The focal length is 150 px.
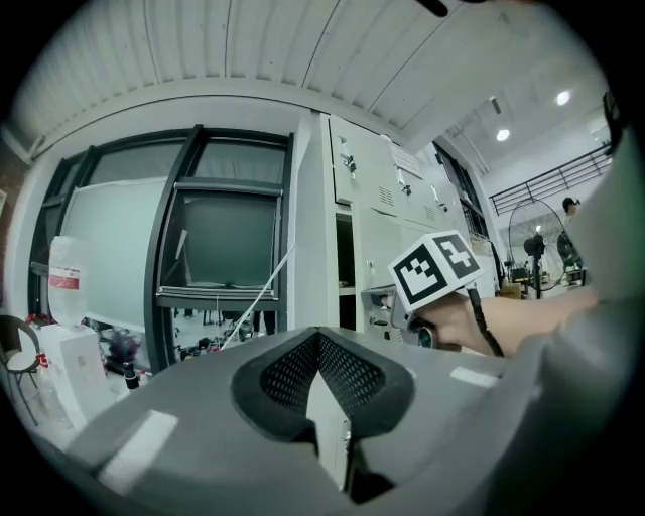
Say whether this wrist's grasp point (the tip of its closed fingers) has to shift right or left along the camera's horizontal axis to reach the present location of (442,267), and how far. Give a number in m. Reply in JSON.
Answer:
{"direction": "right", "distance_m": 0.111}

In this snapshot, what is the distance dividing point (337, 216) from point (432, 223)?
495mm

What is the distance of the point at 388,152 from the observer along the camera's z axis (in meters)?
0.578

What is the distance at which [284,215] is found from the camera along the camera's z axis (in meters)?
1.072

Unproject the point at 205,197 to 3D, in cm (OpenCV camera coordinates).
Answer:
(-90.7, -47.4, 98.7)

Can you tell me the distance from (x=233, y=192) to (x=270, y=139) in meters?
0.722

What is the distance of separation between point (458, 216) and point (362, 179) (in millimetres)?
796

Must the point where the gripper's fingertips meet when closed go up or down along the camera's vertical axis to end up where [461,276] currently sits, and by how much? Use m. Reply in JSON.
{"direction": "up", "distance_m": 0.035}

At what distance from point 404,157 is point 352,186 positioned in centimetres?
47.4

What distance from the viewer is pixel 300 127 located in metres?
1.001

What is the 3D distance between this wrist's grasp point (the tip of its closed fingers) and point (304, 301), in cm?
46.5

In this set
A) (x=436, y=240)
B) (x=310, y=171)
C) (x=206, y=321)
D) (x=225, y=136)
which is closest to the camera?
(x=436, y=240)

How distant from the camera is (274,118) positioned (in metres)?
1.065

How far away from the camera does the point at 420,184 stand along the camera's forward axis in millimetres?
625

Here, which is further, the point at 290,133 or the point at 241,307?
the point at 290,133

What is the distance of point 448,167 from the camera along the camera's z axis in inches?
116.83

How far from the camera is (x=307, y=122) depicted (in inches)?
40.72

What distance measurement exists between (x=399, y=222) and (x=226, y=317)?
1296mm

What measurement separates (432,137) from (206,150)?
2387 millimetres

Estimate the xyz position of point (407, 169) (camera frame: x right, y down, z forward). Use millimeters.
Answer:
(416, -415, 606)

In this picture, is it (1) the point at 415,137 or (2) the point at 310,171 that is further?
(1) the point at 415,137

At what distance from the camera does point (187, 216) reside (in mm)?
942

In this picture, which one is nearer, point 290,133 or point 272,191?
point 272,191

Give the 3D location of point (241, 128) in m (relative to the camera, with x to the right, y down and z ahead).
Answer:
(-0.755, -1.237, 1.102)

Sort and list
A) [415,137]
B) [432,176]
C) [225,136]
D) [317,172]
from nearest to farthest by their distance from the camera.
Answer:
1. [317,172]
2. [432,176]
3. [225,136]
4. [415,137]

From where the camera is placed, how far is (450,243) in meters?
0.140

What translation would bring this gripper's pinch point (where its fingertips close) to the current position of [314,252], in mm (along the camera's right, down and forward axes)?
(-24, -67, 358)
